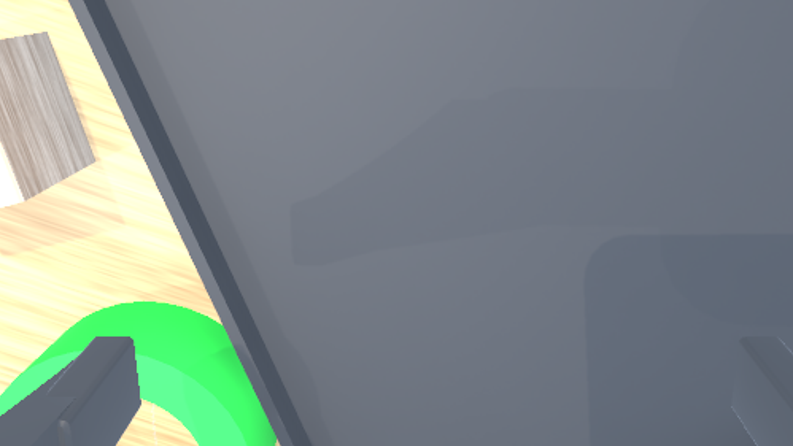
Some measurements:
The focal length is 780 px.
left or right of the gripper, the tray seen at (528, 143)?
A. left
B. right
B. right
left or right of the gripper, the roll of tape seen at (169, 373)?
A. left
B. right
A. left
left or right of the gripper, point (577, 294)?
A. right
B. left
A. right
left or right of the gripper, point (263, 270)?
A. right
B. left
B. left
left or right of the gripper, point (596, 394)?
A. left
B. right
B. right
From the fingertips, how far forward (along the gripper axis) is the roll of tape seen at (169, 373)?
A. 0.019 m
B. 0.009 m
A. 0.019 m
